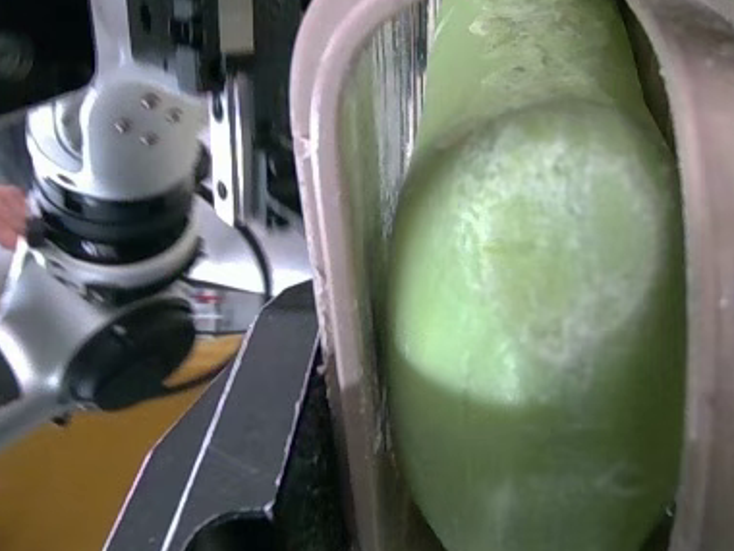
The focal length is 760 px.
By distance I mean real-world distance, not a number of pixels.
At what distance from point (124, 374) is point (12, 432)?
2.21 inches

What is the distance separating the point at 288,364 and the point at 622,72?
39 mm

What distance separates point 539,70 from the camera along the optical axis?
6.2 centimetres

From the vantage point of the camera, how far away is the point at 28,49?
14.4 cm

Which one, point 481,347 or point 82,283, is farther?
point 82,283

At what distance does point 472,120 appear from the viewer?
0.060 m

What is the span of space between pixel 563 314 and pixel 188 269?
313 millimetres

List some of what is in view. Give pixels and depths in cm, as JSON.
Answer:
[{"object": "green soap bar", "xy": [537, 333], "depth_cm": 5.4}]

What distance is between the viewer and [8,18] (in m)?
0.140

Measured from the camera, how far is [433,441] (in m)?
0.061

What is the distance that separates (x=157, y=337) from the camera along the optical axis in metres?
0.353

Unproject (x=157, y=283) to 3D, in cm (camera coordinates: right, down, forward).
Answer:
(-8.9, 0.3, 34.0)

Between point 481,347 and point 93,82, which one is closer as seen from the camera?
point 481,347

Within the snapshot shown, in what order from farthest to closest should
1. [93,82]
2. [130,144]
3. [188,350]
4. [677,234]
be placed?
[188,350], [130,144], [93,82], [677,234]

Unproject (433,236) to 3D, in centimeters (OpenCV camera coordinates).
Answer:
(0.5, -0.3, 5.9)

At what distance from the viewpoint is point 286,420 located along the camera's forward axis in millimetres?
65

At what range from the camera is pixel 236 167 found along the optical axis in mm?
176

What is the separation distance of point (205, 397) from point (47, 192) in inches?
9.84
